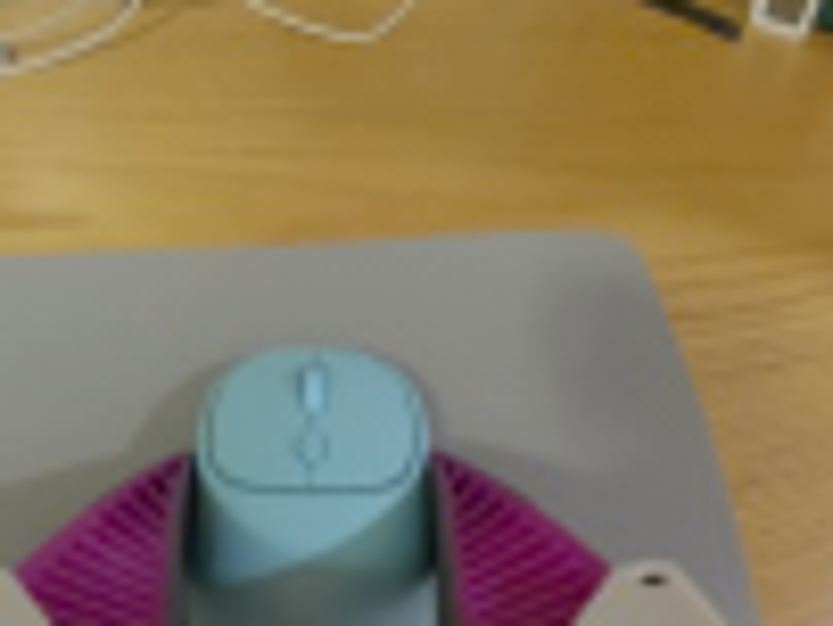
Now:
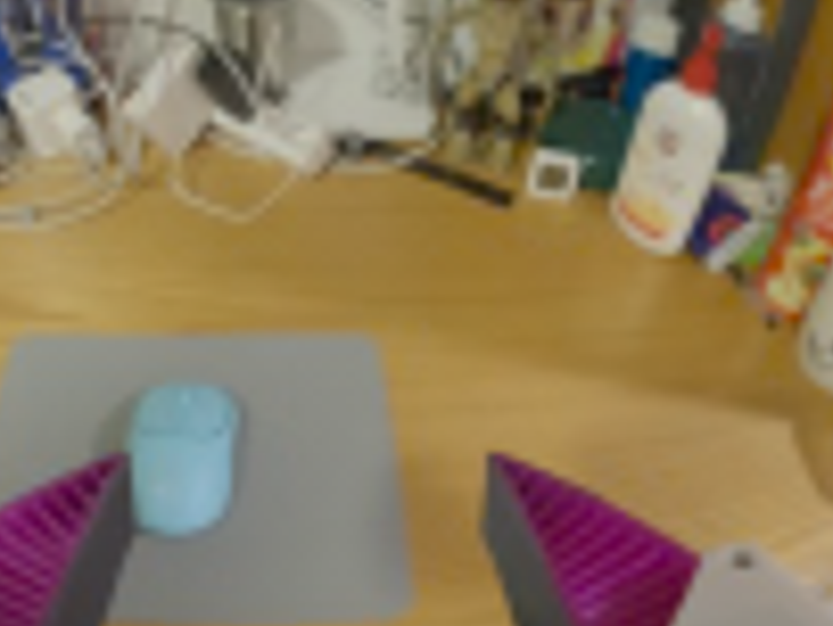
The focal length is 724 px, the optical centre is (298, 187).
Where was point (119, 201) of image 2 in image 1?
[146, 23]
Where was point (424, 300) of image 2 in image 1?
[683, 172]
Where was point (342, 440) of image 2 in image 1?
[626, 443]
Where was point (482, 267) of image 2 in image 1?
[740, 123]
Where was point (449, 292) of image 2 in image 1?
[713, 159]
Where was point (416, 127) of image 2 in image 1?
out of view
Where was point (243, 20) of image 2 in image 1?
out of view
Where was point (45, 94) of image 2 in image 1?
out of view
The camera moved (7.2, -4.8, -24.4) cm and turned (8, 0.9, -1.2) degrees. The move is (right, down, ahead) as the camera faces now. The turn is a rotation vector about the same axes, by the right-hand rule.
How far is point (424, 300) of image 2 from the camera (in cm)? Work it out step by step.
Same point in image 1: (683, 172)
Lens distortion: too large to triangulate
Depth by eye ≈ 53.6 cm
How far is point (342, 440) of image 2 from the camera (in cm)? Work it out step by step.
Same point in image 1: (626, 443)
Lens distortion: too large to triangulate
Depth by eye ≈ 43.6 cm
